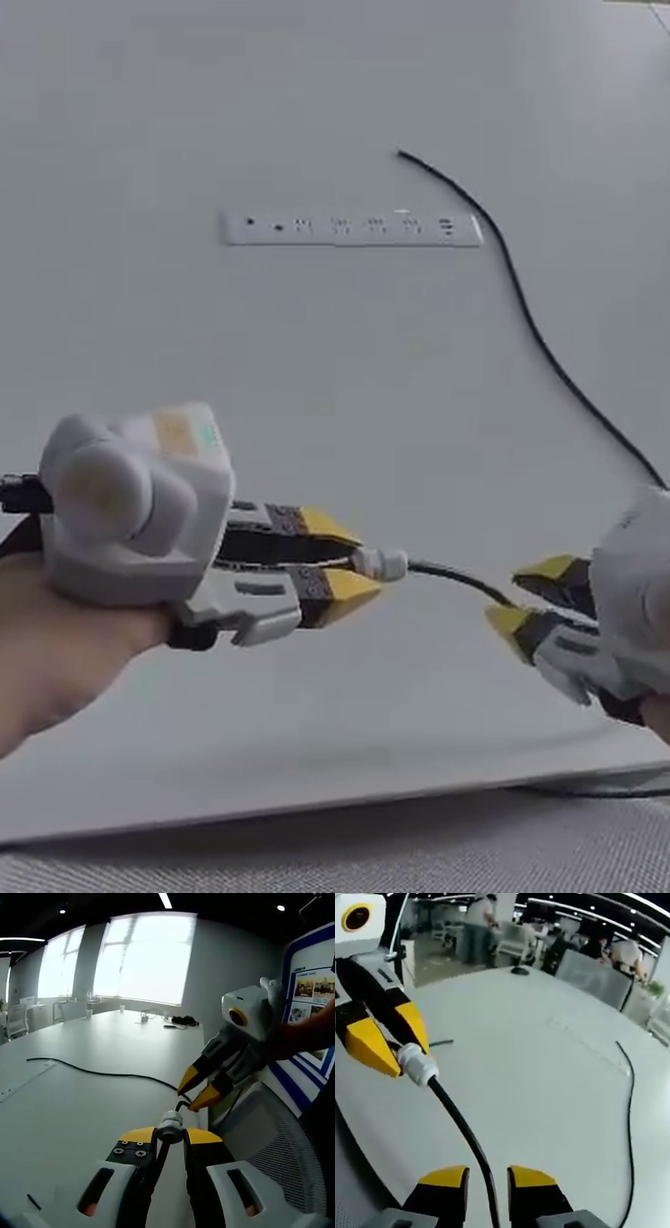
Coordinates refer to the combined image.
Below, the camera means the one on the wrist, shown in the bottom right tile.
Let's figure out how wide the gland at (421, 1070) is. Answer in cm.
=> About 1.7cm
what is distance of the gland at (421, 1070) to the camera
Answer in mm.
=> About 111mm
